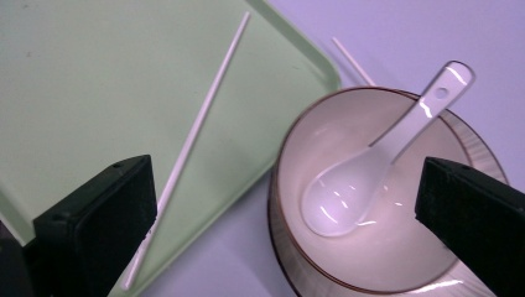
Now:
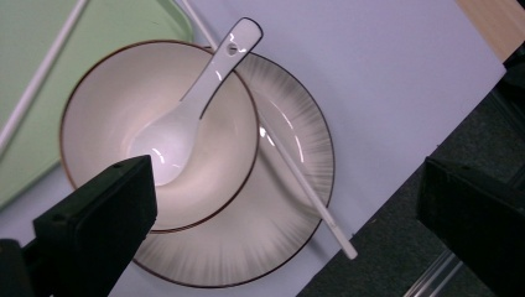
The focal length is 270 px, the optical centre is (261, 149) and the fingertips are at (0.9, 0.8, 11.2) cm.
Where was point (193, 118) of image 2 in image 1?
[384, 163]
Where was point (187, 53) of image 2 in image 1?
[382, 98]
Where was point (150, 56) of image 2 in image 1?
[346, 103]
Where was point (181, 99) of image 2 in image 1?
[371, 144]
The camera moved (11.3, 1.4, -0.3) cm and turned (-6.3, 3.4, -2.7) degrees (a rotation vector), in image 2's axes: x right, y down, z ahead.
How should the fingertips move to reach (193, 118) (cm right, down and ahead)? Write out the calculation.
In image 1: (384, 163)
Lens distortion: small
With the camera's turn undone = (384, 163) rotated by (6.3, -3.4, 2.7) degrees = (365, 139)
Disparity in x = 365 - 193 = 172 px
Pixels from centre = 365 - 261 = 104 px
Depth = (focal length * move right - pixels from centre * move ahead) / disparity = (270 * 11.3 - 104 * (-0.3)) / 172 = (3051 - (-31.2)) / 172 = 3082.2 / 172 = 17.9 cm
Right of the camera = (x - centre x) * depth / focal length = (193 - 261) * 17.9 / 270 = -4.5 cm
Down from the camera = (y - centre y) * depth / focal length = (118 - 149) * 17.9 / 270 = -2.1 cm
Offset = (right, down, depth) - fingertips = (-4.5, -2.1, 17.9) - (0.9, 0.8, 11.2) = (-5.4, -2.9, 6.7) cm
If I closed now, would that point be between the fingertips? no
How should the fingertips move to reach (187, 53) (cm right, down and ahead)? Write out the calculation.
In image 1: (382, 98)
Lens distortion: small
With the camera's turn undone = (382, 98) rotated by (6.3, -3.4, 2.7) degrees = (369, 74)
Disparity in x = 369 - 187 = 182 px
Pixels from centre = 369 - 261 = 108 px
Depth = (focal length * move right - pixels from centre * move ahead) / disparity = (270 * 11.3 - 108 * (-0.3)) / 182 = (3051 - (-32.4)) / 182 = 3083.4 / 182 = 16.9 cm
Right of the camera = (x - centre x) * depth / focal length = (187 - 261) * 16.9 / 270 = -4.6 cm
Down from the camera = (y - centre y) * depth / focal length = (53 - 149) * 16.9 / 270 = -6.0 cm
Offset = (right, down, depth) - fingertips = (-4.6, -6.0, 16.9) - (0.9, 0.8, 11.2) = (-5.5, -6.8, 5.7) cm
If I closed now, would that point be between the fingertips? no
